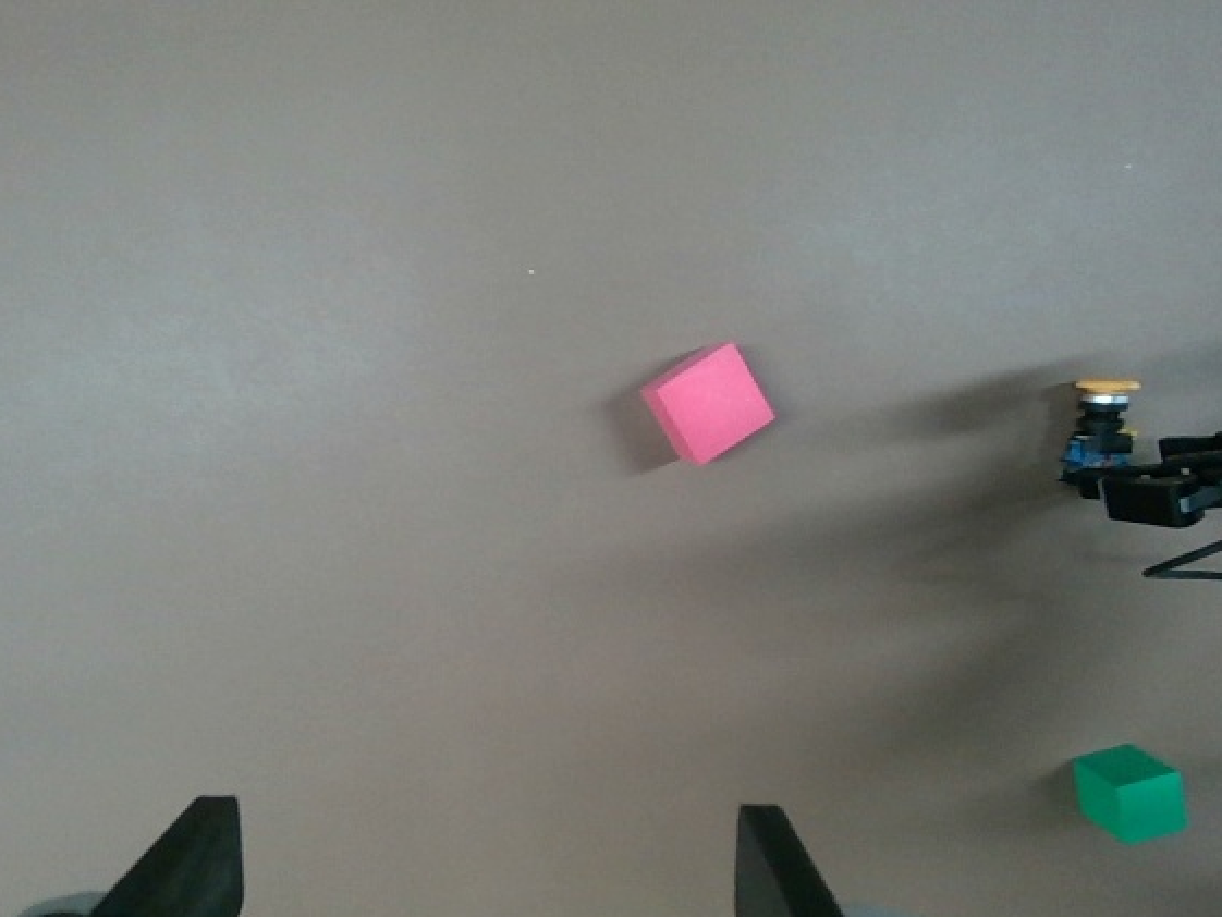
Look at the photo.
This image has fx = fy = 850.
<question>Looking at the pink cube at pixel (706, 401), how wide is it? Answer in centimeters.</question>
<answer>6.6 centimeters</answer>
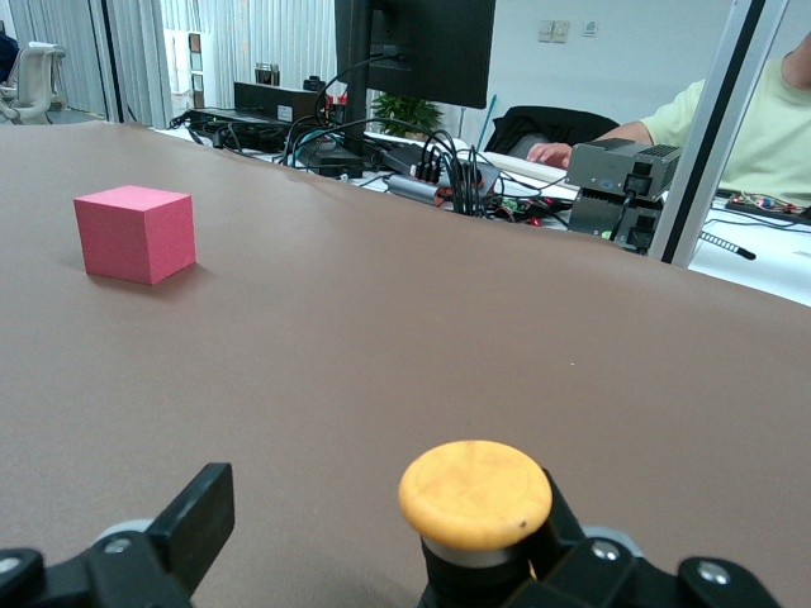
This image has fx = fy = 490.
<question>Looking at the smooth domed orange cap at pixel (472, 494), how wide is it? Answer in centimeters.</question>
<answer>3.8 centimeters</answer>
